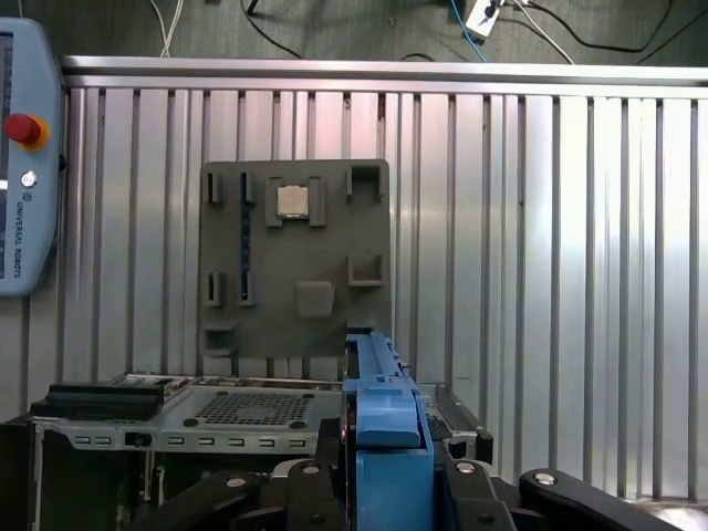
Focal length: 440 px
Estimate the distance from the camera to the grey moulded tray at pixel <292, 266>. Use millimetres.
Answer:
The distance between the lens and the grey moulded tray at pixel <292, 266> is 484 mm.
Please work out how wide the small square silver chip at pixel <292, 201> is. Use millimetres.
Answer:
To fit around the small square silver chip at pixel <292, 201>, the fingers should spread 33 mm.
